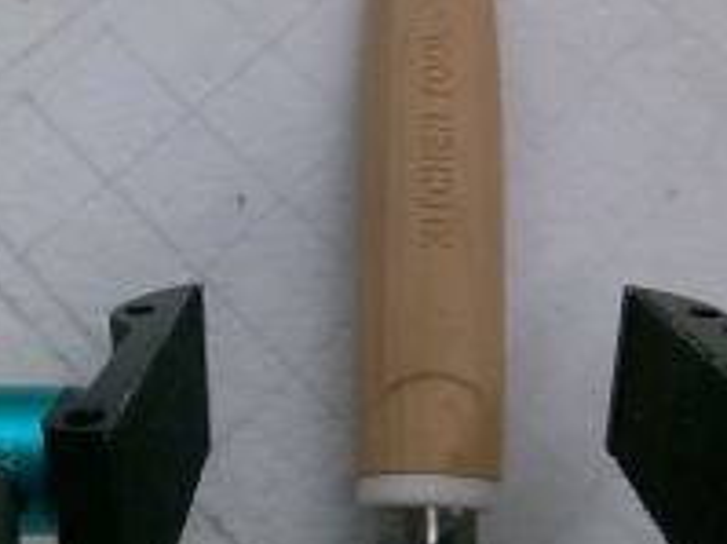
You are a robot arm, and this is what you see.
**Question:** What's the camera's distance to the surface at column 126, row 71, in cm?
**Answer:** 14.7cm

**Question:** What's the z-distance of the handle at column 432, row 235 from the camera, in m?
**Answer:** 0.119m

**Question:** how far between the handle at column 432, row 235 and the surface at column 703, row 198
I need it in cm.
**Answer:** 5.7cm

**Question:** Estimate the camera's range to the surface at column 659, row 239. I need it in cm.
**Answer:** 14.1cm

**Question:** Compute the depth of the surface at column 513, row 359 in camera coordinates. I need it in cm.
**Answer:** 13.3cm

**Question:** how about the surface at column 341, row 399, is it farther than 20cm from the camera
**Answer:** no

